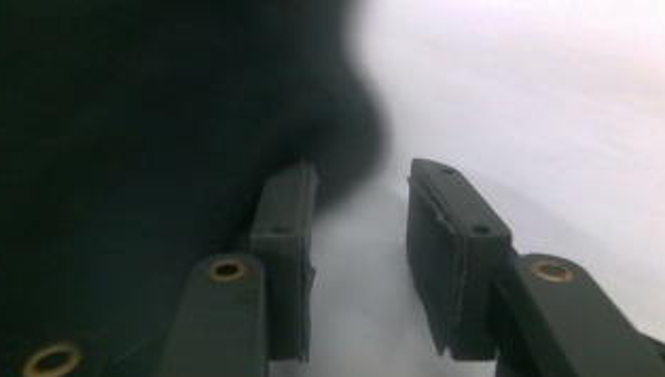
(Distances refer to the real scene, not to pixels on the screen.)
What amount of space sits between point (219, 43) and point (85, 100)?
43mm

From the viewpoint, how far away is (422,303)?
10.9cm

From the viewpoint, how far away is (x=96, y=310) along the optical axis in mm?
106

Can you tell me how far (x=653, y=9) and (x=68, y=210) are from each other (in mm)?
181

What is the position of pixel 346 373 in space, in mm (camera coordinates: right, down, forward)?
(3, 41, 104)

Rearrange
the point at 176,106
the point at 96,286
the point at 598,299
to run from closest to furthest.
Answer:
the point at 598,299 < the point at 96,286 < the point at 176,106

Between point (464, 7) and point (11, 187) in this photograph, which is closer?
point (11, 187)

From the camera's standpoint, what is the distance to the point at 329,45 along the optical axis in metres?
0.134

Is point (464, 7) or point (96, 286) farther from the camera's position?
point (464, 7)

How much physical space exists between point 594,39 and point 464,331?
0.109 metres

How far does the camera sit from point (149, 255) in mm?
111

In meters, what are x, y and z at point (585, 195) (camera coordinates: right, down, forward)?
(0.064, 0.002, 0.119)

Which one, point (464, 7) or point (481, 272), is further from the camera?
point (464, 7)

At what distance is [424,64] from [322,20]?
3.4cm

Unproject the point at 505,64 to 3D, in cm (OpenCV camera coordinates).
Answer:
(5.1, -3.7, 13.6)

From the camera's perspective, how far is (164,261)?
11.0 centimetres

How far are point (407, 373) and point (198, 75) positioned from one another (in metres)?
0.099

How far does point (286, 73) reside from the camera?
0.429 feet

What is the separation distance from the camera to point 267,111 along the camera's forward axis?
12.5 centimetres

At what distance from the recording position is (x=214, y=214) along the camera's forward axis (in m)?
0.114

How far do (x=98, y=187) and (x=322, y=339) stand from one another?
0.070 metres

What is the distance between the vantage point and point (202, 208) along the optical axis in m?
0.115

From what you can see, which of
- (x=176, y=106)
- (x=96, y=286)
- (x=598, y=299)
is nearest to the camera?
(x=598, y=299)
